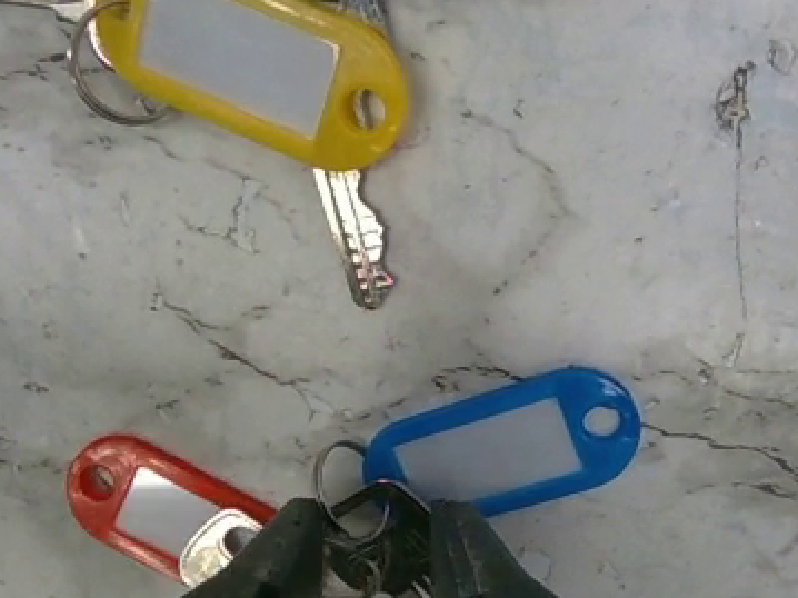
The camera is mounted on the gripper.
Hey, the place where the blue-tagged key at <541, 439> is: how would the yellow tag at <290, 72> have to move to get there, in the camera's left/right, up/down and forward/back? [centimetres] Answer: 3.9 right, then 5.4 down, then 2.1 forward
To place the red tag at <141, 499> at the yellow tag at <290, 72>, which direction across the image would it travel, left or right? Answer: right
Where is the yellow tag at <290, 72> vertically in the frame compared to the red tag at <141, 499>, up or down? Answer: up
